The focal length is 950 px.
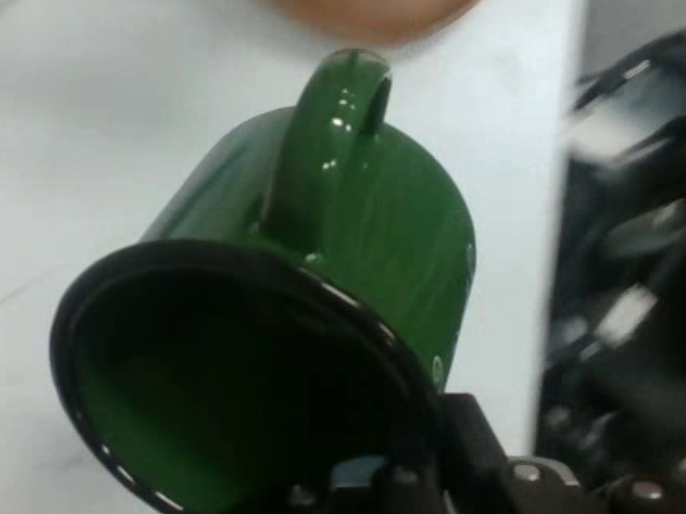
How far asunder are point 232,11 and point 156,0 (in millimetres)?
36

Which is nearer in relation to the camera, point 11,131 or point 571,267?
point 11,131

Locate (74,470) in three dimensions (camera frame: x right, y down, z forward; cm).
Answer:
(-12.2, 9.8, 43.0)

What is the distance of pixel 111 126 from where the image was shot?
444 millimetres

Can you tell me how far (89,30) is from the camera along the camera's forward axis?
0.447 m

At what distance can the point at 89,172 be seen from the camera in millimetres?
440

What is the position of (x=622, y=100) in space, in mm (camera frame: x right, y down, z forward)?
(274, -155, 967)

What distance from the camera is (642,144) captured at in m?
0.935

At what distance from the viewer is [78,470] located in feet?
1.411

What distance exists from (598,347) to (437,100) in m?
0.461

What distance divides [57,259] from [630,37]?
0.906m

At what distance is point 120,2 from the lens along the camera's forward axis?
1.480 ft

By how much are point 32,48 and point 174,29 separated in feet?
0.220

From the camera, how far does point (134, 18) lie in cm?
45.1

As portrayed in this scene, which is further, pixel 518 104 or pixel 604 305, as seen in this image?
pixel 604 305

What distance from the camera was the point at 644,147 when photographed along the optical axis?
0.935m

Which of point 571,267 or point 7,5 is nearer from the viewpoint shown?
point 7,5

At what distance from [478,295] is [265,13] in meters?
0.170

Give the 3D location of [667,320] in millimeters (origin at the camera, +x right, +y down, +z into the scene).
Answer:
(274, 54, 833)

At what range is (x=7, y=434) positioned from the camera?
0.426m
